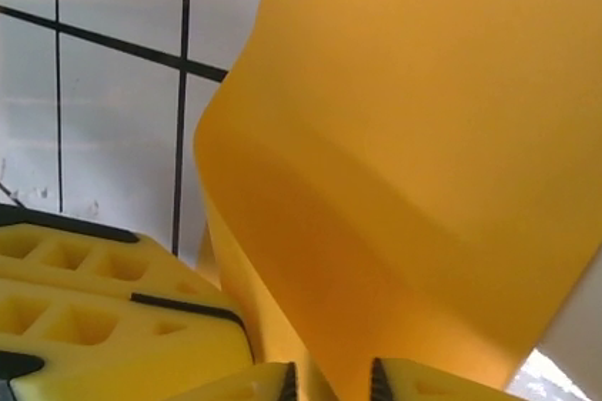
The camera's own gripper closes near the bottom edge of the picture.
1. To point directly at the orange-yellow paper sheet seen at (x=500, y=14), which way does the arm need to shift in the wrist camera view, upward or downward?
up
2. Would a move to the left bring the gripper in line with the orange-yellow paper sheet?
no
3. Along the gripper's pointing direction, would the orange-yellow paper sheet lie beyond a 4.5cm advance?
no
